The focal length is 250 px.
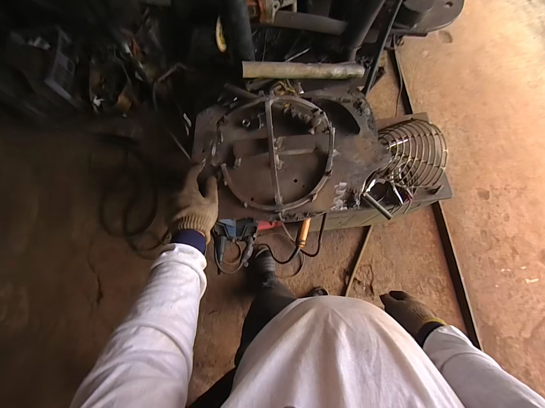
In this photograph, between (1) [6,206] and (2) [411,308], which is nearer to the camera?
(2) [411,308]

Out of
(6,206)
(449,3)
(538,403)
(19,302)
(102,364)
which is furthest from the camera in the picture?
(6,206)

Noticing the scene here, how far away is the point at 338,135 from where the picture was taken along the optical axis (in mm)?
543

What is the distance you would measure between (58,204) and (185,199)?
130.5cm

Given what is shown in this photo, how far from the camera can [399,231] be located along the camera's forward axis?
1.25 meters

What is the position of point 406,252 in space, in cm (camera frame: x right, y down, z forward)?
(67.0, 24.3, 123.0)

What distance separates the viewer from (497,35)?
1.52 m

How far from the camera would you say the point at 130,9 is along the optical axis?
1.34m

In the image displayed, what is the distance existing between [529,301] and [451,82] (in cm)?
120.9

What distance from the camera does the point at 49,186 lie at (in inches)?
52.85

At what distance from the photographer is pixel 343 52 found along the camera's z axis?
61.1 cm

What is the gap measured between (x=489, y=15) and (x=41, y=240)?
9.577 feet

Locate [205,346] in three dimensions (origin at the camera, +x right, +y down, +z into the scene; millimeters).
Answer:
(-313, 669, 1153)

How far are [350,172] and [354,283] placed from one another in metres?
0.87

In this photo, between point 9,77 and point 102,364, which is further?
point 9,77

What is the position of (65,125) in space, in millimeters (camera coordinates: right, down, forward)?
(-1133, -430, 1351)

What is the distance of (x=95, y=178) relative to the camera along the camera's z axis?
1.36m

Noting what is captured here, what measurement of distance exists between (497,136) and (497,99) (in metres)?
0.22

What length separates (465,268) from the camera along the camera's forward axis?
1.20 meters

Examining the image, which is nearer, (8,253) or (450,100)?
(8,253)

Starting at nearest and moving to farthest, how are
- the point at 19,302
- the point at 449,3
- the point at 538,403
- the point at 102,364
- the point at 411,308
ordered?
the point at 102,364
the point at 538,403
the point at 411,308
the point at 449,3
the point at 19,302

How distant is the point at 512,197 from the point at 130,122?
82.43 inches

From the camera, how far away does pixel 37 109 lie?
51.67 inches
